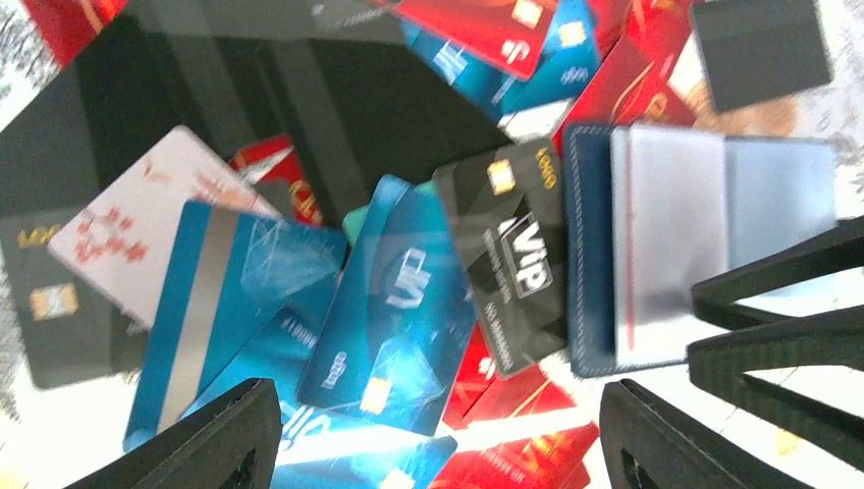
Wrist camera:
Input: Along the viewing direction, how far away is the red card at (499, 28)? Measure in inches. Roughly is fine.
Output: 7 in
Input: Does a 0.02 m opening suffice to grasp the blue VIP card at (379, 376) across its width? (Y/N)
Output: N
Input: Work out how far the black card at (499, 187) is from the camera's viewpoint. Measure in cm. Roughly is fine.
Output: 17 cm
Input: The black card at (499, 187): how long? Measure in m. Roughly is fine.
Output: 0.09 m
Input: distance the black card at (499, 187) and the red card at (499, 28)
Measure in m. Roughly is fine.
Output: 0.06 m
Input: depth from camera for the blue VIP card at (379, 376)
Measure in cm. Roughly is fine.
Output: 16 cm
